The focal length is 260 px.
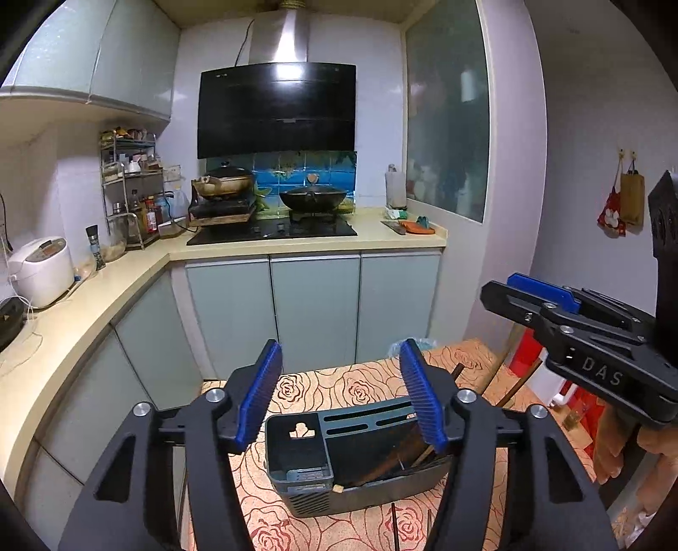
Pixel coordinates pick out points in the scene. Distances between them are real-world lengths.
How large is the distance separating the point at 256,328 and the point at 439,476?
100.6 cm

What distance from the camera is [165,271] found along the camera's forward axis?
2.950ft

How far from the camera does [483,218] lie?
82.7cm

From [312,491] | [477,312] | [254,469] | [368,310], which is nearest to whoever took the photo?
[312,491]

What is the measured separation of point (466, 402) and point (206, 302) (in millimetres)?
1132

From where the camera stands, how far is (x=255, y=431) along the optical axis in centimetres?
7.8

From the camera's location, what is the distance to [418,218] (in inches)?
48.01

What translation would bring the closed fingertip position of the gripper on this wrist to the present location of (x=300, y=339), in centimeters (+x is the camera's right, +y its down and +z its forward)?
(-17.6, 23.3, 105.1)

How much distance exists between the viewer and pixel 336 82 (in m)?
1.093

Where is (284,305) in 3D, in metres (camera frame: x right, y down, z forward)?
(-0.228, 0.104, 1.094)

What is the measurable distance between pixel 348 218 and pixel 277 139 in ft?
1.909

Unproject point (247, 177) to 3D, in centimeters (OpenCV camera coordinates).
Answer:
(-41.6, -47.3, 107.8)

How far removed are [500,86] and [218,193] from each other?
1.207m

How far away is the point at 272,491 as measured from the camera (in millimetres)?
274

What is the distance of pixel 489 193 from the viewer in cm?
76.3

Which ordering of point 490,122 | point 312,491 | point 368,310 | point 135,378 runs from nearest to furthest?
1. point 312,491
2. point 135,378
3. point 490,122
4. point 368,310

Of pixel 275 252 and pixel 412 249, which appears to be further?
pixel 412 249

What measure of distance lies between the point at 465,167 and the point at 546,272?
1.587m

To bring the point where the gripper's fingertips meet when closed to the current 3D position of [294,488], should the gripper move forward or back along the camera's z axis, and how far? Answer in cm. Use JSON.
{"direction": "forward", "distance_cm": 5.9}

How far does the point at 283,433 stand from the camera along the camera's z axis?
246 mm

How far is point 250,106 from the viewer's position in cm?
107.7

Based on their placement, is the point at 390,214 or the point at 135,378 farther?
the point at 390,214

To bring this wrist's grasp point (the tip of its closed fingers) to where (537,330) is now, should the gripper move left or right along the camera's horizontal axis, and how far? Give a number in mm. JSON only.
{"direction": "right", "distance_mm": 100}

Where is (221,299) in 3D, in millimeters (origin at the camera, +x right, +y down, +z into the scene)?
(-493, 77, 1031)

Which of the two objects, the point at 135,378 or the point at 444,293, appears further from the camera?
the point at 444,293

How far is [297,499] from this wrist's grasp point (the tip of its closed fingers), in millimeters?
205

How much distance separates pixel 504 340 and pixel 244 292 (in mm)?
1212
